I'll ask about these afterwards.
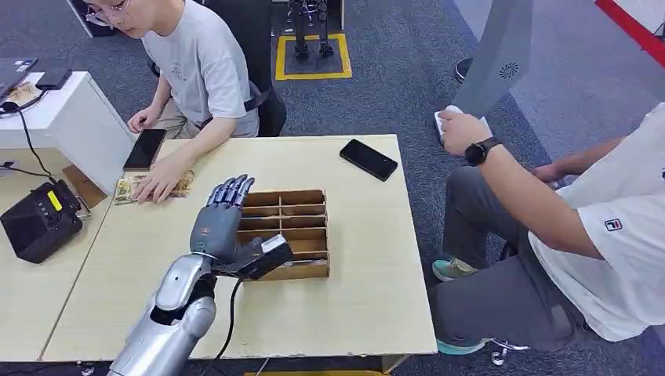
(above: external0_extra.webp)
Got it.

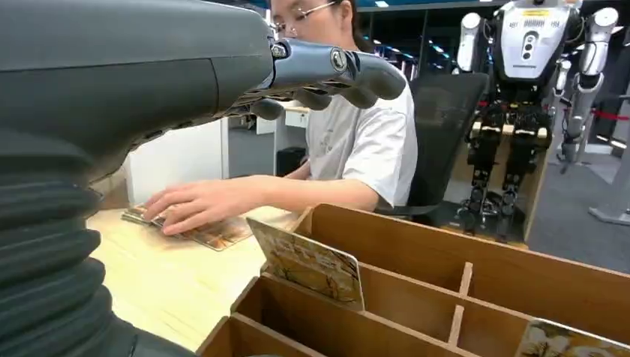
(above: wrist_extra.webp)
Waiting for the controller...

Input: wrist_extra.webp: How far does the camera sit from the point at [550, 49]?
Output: 58.7 inches
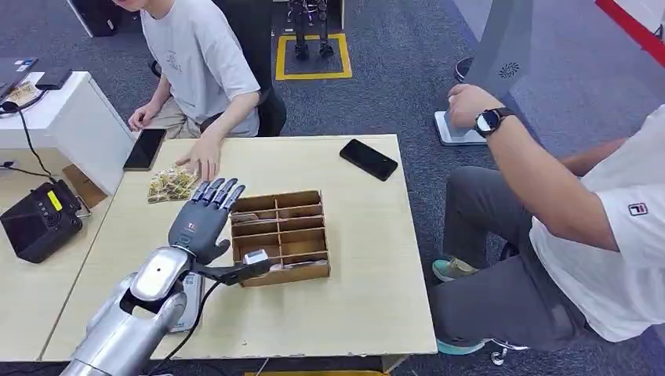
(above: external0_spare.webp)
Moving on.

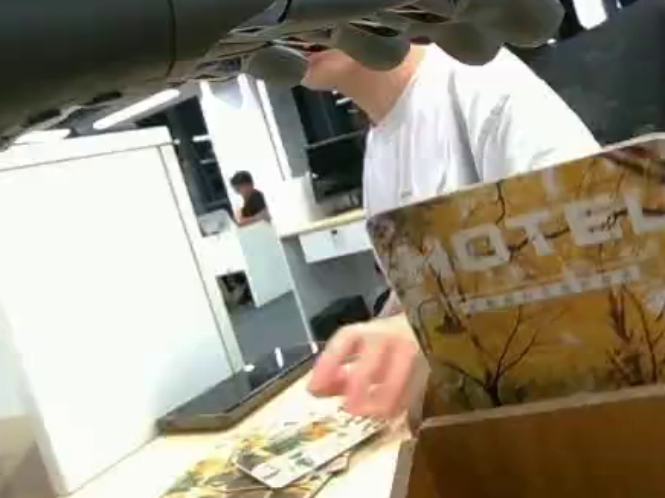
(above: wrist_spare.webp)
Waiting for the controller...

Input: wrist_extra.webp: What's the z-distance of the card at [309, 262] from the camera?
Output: 5.6 inches
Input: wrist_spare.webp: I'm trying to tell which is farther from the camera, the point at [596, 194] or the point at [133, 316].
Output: The point at [133, 316]
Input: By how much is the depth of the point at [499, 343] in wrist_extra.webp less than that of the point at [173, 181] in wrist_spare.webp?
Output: 18.7 inches
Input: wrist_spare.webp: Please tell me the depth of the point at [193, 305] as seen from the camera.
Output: 23.8 inches
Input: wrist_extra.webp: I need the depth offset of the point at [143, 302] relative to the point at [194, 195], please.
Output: -5.1 inches
